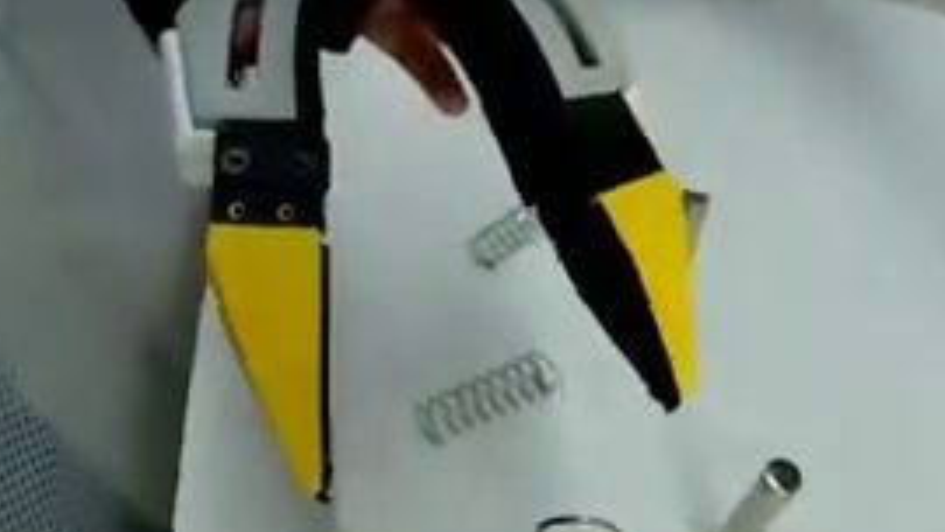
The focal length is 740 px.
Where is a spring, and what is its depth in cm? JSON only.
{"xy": [530, 376], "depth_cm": 27.6}
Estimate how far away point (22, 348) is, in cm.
20.5
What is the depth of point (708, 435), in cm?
27.0
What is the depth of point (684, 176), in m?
0.375
